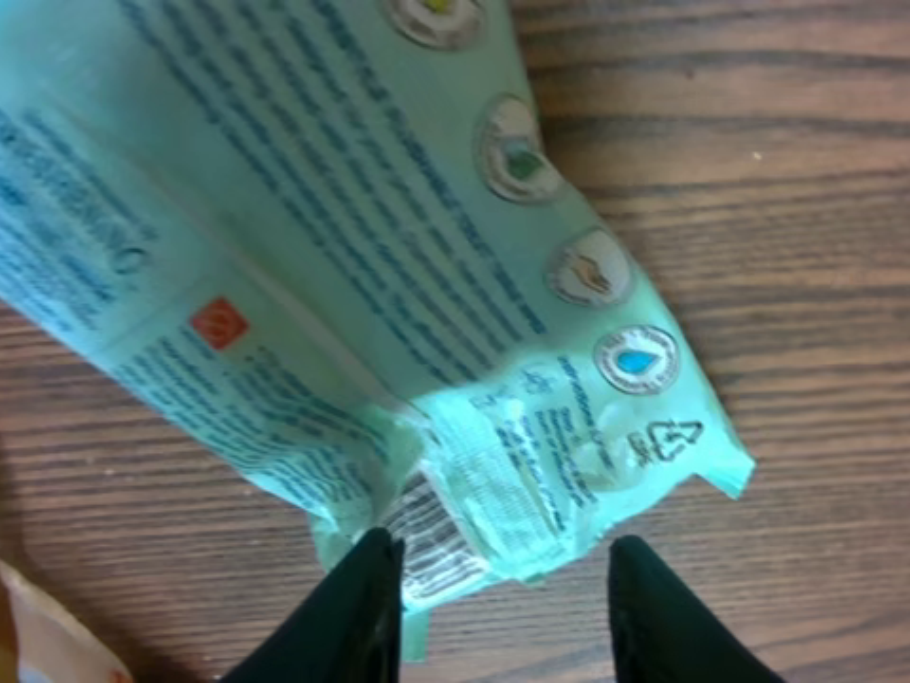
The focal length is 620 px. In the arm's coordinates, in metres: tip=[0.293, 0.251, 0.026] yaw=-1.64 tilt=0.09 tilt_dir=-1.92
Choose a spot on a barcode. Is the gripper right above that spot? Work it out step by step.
Barcode: at (444, 566)
Where the gripper would land: (513, 492)
Gap right in the image ≈ -0.013 m
Gap up in the image ≈ -0.015 m
Image right, in the arm's axes = (cos(yaw), sin(yaw)) = (cos(-1.64), sin(-1.64)) = (-0.069, -0.998)
Image up, in the arm's axes = (-sin(yaw), cos(yaw)) = (0.998, -0.069)
Move = gap right × image right + gap up × image up = -0.013 × (-0.069, -0.998) + (-0.015) × (0.998, -0.069) = (-0.014, 0.014) m
Goal = tip + move = (0.293, 0.251) + (-0.014, 0.014) = (0.279, 0.265) m
Distance to move = √((-0.014)² + 0.014²) = 0.01980 m
Lined up (within 0.02 m)? 0.01980 < 0.02, so yes
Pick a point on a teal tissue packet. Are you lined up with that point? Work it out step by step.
Teal tissue packet: at (243, 183)
Where the gripper would land: (513, 492)
Gap right in the image ≈ -0.037 m
Gap up in the image ≈ 0.056 m
Image right, in the arm's axes = (cos(yaw), sin(yaw)) = (cos(-1.64), sin(-1.64)) = (-0.069, -0.998)
Image up, in the arm's axes = (-sin(yaw), cos(yaw)) = (0.998, -0.069)
Move = gap right × image right + gap up × image up = -0.037 × (-0.069, -0.998) + 0.056 × (0.998, -0.069) = (0.058, 0.033) m
Goal = tip + move = (0.293, 0.251) + (0.058, 0.033) = (0.351, 0.284) m
Distance to move = √(0.058² + 0.033²) = 0.067 m
Lined up (within 0.02 m)? 0.067 ≥ 0.02, so no
